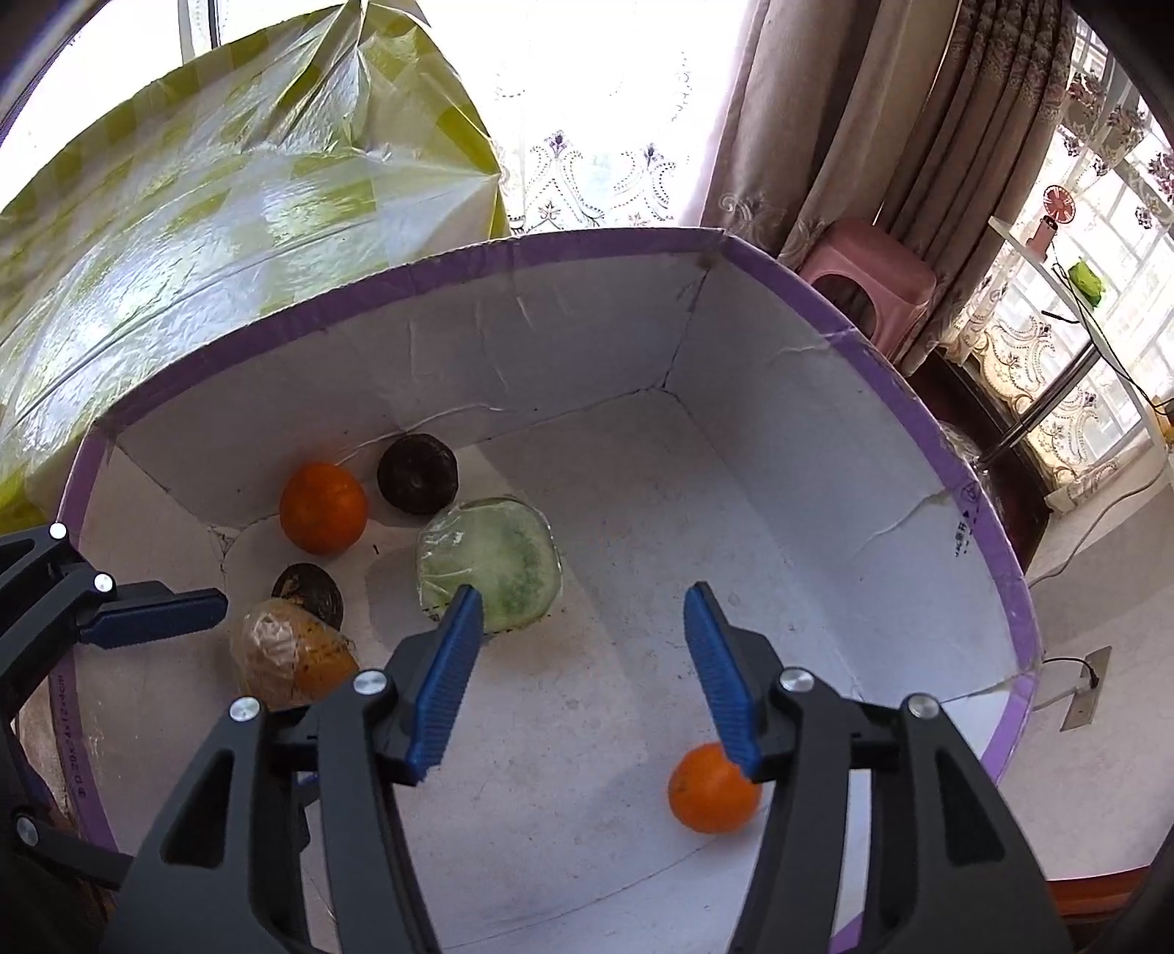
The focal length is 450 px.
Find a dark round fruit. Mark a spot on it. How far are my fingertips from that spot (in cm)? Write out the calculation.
Where the fingertips would meet: at (588, 607), depth ≈ 12.9 cm
Dark round fruit: at (417, 468), depth ≈ 20.4 cm
Forward = object depth − fingertip depth = 20.4 − 12.9 = 7.5 cm
Right of the fingertips ≈ -8.0 cm
Down from the fingertips ≈ -4.3 cm
Distance = √(forward² + right² + down²) = √(7.5² + (-8.0)² + (-4.3)²) = 11.8 cm
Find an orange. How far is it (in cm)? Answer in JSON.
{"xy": [711, 796], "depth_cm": 12.7}
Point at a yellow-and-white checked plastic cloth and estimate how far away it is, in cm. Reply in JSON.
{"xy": [320, 153], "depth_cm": 22.6}
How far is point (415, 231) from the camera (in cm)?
16.2
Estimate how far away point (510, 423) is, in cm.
24.6
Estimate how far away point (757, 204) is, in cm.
78.0
